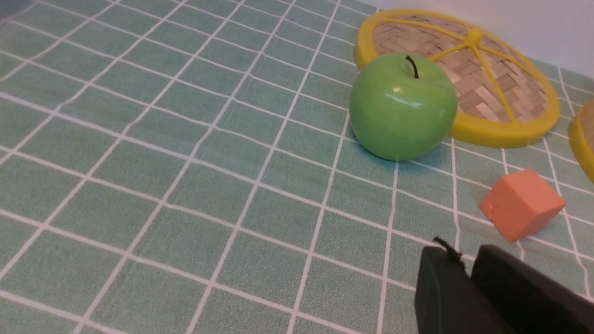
Does a 0.037 m opening suffice to grasp the green apple near (403, 108) across its width?
Options: No | Yes
No

How far away does the green apple near (403, 108) sit from the point where this was shot?
Options: 0.294 m | 0.586 m
0.294 m

